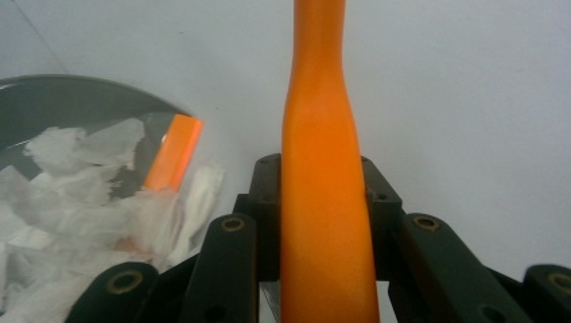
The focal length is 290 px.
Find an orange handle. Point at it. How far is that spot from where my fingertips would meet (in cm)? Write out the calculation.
Where the fingertips would meet: at (308, 178), depth ≈ 11.2 cm
Orange handle: at (327, 265), depth ≈ 7.0 cm
Ahead = object depth − fingertip depth = 7.0 − 11.2 = -4.2 cm
Right of the fingertips ≈ 0.1 cm
Down from the fingertips ≈ 1.8 cm
Total distance = √(ahead² + right² + down²) = √((-4.2)² + 0.1² + 1.8²) = 4.6 cm
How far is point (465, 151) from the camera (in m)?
0.157
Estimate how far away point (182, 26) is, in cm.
22.3
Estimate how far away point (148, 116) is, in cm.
18.7
